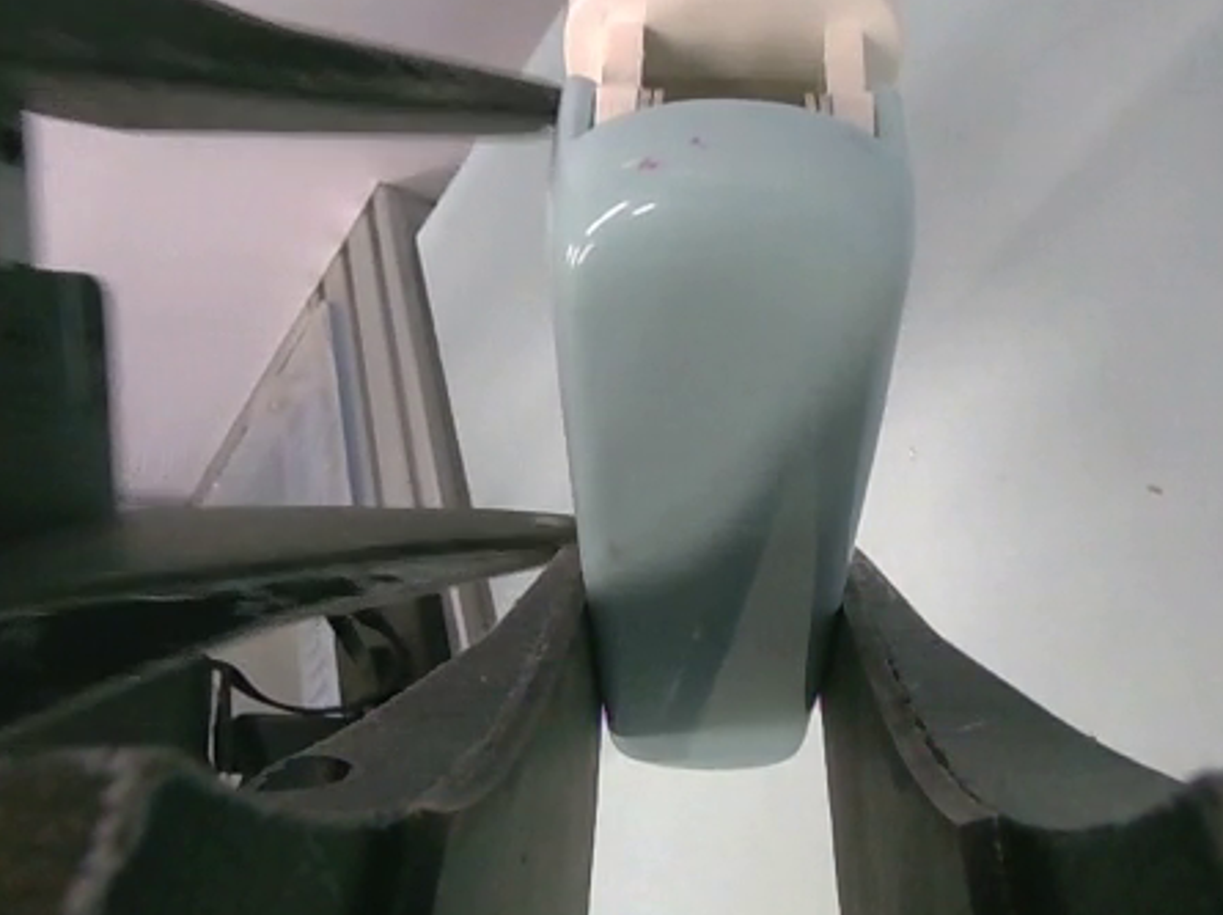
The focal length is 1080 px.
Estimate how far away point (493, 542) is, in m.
0.138
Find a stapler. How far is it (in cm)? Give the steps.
Location: (726, 306)
Endpoints: (553, 328), (897, 328)
Apparent size = 897 - 553 = 344 px
Actual size ~ 2.7 cm
Depth = focal length * actual size / apparent size = 1080 * 2.7 / 344 = 8.5 cm
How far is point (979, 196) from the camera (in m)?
0.257
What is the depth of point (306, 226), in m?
0.555
